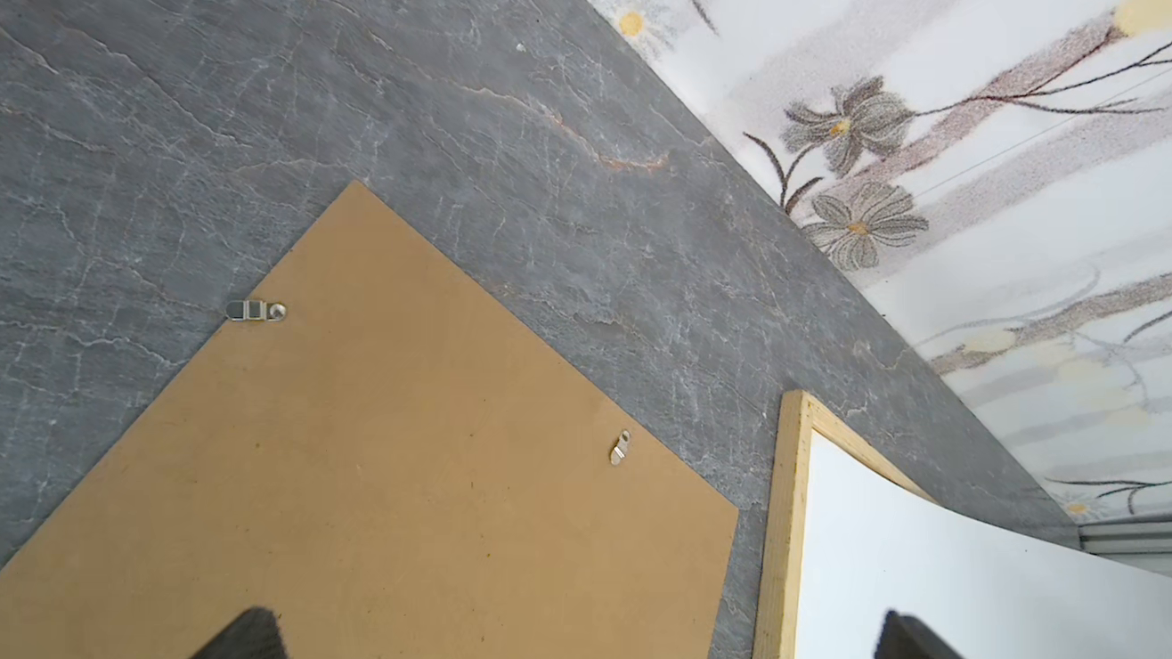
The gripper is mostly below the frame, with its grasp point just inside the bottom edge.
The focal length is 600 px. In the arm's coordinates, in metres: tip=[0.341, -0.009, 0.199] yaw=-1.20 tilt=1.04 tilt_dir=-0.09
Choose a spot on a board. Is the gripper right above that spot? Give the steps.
Board: at (364, 473)
Spot straight below the gripper: (282, 610)
Gap right in the picture ≈ 0.024 m
Gap up in the picture ≈ 0.051 m
Picture right, in the arm's axes = (cos(yaw), sin(yaw)) = (cos(-1.20), sin(-1.20)) = (0.362, -0.932)
Picture up, in the arm's axes = (-sin(yaw), cos(yaw)) = (0.932, 0.362)
Move = gap right × picture right + gap up × picture up = 0.024 × (0.362, -0.932) + 0.051 × (0.932, 0.362) = (0.056, -0.004) m
Target = tip + move = (0.341, -0.009) + (0.056, -0.004) = (0.397, -0.013) m
Distance to move = √(0.056² + (-0.004)²) = 0.056 m
Lined up (within 0.02 m)? 0.056 ≥ 0.02, so no
